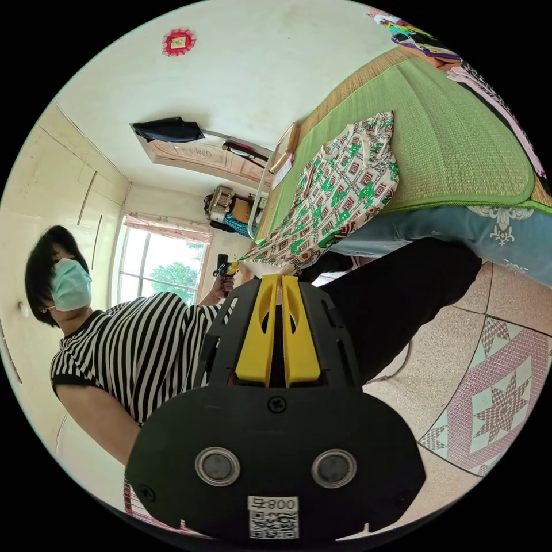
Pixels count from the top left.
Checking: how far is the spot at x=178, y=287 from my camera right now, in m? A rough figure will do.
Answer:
3.1 m.
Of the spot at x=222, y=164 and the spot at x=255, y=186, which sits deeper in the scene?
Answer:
The spot at x=255, y=186.
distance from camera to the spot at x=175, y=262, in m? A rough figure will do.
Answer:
2.9 m.
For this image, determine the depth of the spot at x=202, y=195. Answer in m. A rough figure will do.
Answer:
2.7 m.
